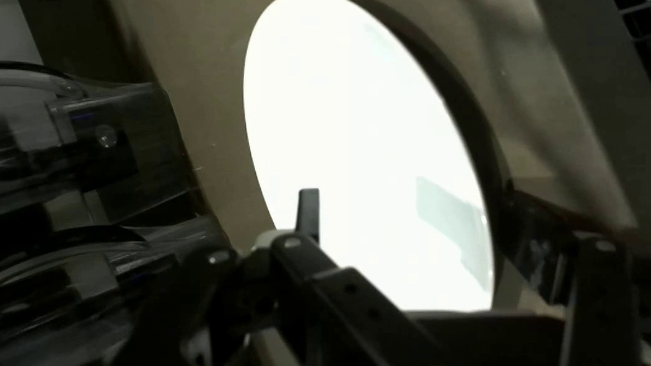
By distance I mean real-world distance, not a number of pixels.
> how far the point at x=340, y=30 from the point at x=344, y=119
4.6 centimeters.
> Camera distance of the point at x=453, y=84?
16.6 centimeters.
> Distance of the point at x=610, y=255 from the lens?
11.5 centimeters.
> From where the camera stands, is the point at x=340, y=30 or the point at x=344, y=119 closer?
The point at x=340, y=30.
> hey which is further back, the point at x=30, y=100 or the point at x=424, y=184
The point at x=30, y=100.
> Find the depth of the point at x=97, y=256.
48.0 centimeters.
